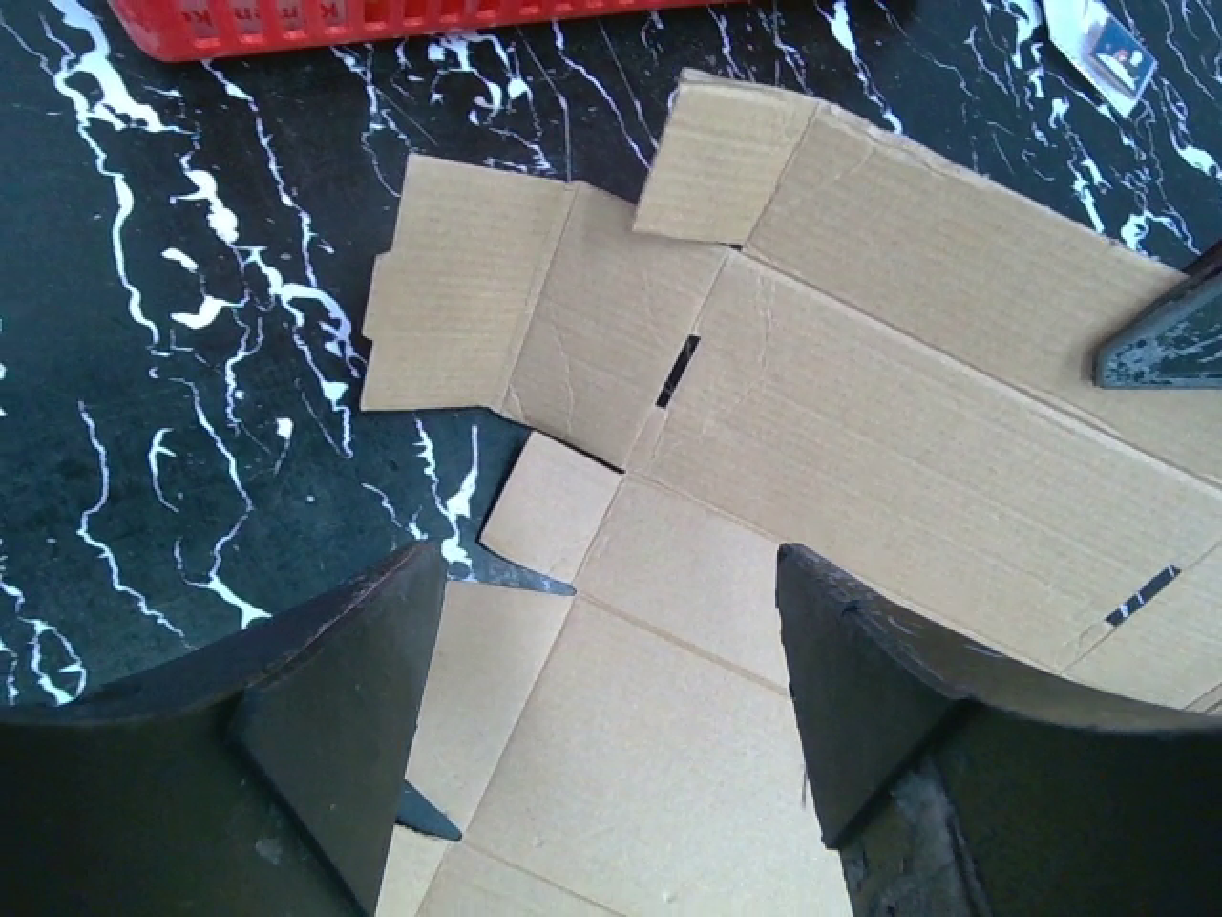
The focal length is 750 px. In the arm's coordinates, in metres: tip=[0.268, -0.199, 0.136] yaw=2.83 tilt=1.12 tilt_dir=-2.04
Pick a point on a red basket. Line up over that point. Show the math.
Red basket: at (172, 29)
Spot straight below the gripper: (500, 594)
Gap right in the image ≈ -0.119 m
Gap up in the image ≈ 0.175 m
Image right, in the arm's axes = (cos(yaw), sin(yaw)) = (cos(2.83), sin(2.83)) = (-0.952, 0.307)
Image up, in the arm's axes = (-sin(yaw), cos(yaw)) = (-0.307, -0.952)
Move = gap right * image right + gap up * image up = -0.119 * (-0.952, 0.307) + 0.175 * (-0.307, -0.952) = (0.060, -0.203) m
Goal = tip + move = (0.268, -0.199) + (0.060, -0.203) = (0.328, -0.402) m
Distance to move = sqrt(0.060^2 + (-0.203)^2) = 0.212 m
Already lined up (within 0.02 m)? 0.212 >= 0.02, so no
